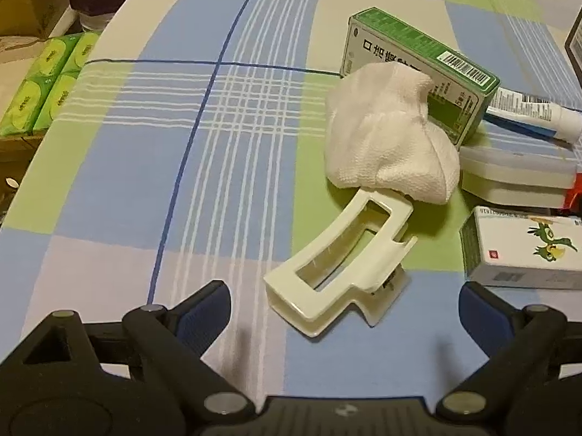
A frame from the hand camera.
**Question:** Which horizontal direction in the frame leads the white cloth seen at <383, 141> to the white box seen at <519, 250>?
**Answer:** right

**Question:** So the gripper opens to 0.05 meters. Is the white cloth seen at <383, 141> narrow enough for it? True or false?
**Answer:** false

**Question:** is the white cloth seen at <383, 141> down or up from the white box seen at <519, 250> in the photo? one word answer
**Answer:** up

